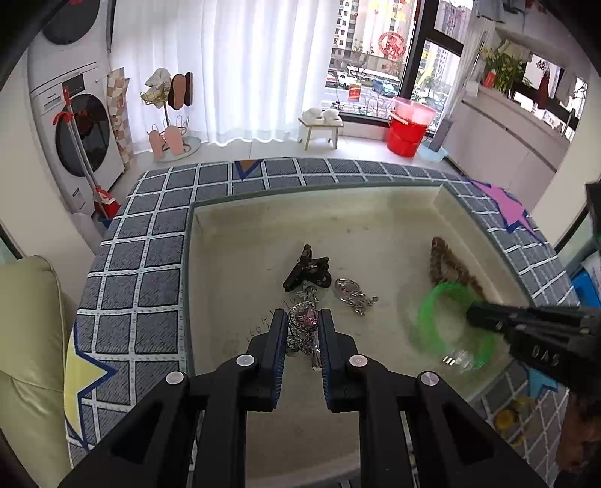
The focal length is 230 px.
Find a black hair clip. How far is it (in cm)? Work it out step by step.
Position in the image: (308, 266)
Opposite edges: (294, 266), (329, 286)
Span in the image = √((329 - 294)² + (286 - 266)²) = 40 px
Real span ≈ 3.1 cm
Distance = focal length · real span / span in the image = 230 · 3.1 / 40 = 17.8 cm
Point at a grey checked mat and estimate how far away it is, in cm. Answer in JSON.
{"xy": [142, 262], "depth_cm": 17.5}
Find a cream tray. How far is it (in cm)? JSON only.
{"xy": [319, 210], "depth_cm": 21.8}
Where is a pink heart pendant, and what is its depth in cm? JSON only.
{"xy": [305, 319], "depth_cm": 12.4}
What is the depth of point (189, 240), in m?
0.159
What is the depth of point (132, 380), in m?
0.113
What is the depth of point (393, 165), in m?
0.322
